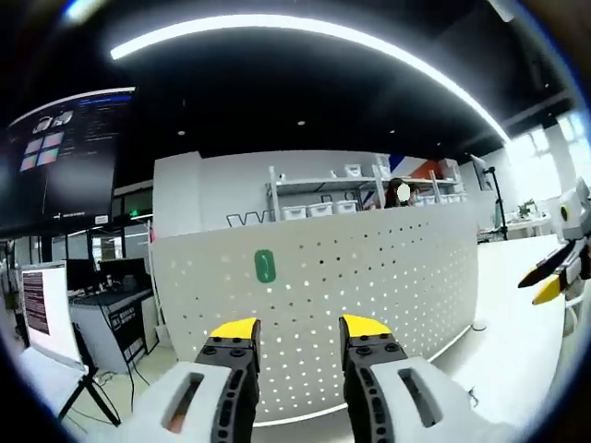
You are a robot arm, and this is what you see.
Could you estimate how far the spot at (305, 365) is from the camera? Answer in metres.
Approx. 0.25 metres.
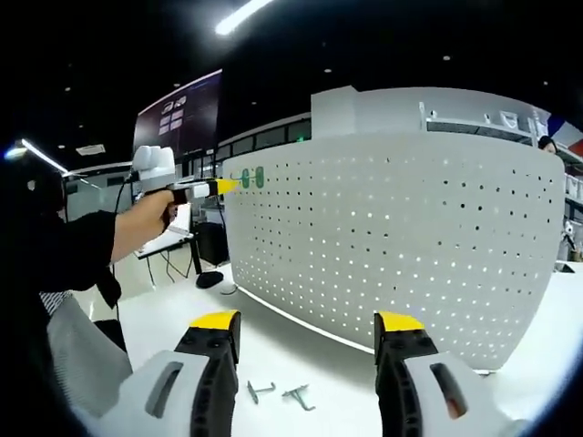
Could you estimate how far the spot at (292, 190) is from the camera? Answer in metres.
Approx. 0.34 metres.
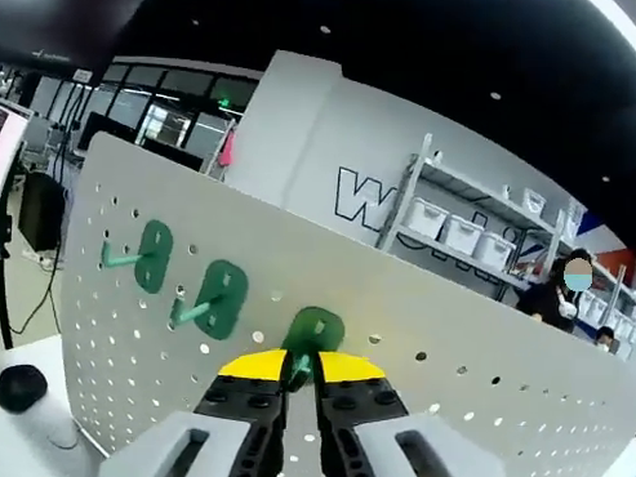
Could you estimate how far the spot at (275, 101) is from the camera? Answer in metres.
Approx. 2.47 metres.
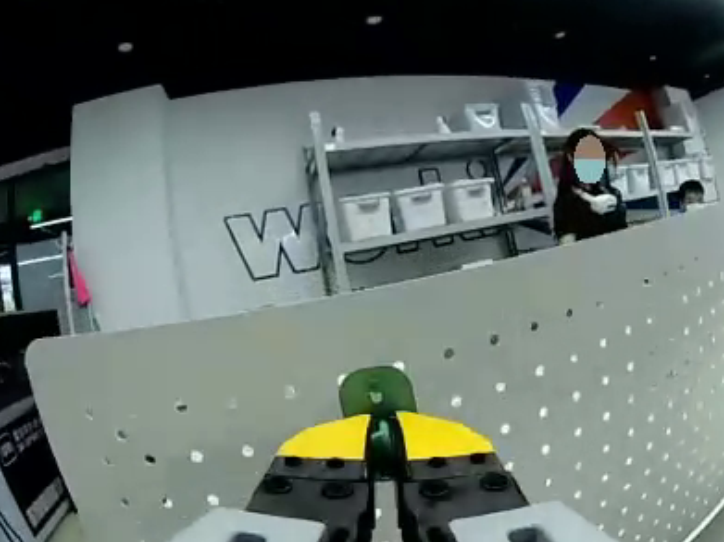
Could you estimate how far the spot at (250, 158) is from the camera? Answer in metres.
Approx. 2.64 metres.
